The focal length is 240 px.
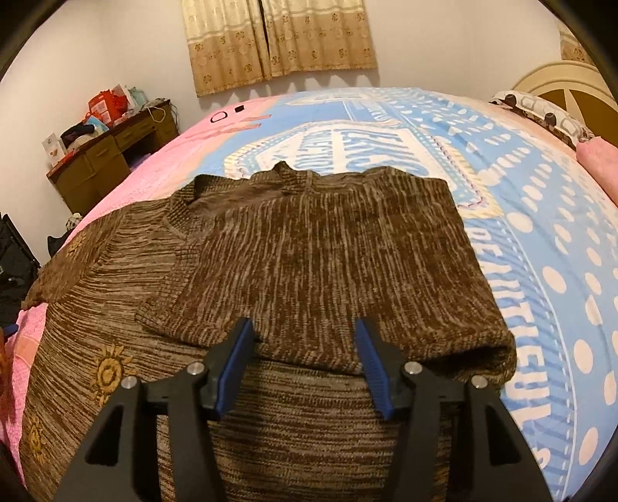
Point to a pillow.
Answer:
[541,112]

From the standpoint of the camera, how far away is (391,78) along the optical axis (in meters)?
1.336

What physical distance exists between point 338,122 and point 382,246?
1.110 ft

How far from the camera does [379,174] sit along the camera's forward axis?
0.193m

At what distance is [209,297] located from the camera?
14.1 centimetres

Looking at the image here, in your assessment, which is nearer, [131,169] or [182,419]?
[182,419]

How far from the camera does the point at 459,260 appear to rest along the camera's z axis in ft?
0.411

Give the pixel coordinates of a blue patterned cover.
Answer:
(541, 232)

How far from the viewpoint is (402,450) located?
0.038 m

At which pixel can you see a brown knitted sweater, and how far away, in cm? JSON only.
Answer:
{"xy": [309, 263], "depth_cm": 14.4}

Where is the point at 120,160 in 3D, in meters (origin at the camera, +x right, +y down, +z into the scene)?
(-1.188, -0.681, 1.105)

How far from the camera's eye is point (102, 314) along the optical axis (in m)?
0.146

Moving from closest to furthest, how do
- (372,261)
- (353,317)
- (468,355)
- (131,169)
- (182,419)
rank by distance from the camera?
1. (182,419)
2. (468,355)
3. (353,317)
4. (372,261)
5. (131,169)

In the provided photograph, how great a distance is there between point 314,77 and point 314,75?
11mm

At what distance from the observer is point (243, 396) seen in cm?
9.6

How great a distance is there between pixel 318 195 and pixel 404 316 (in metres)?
0.114

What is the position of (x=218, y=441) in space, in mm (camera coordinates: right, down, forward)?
(-38, 81, 80)

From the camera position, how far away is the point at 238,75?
1.355 m

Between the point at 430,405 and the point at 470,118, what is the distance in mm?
641

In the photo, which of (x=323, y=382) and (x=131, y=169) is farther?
(x=131, y=169)
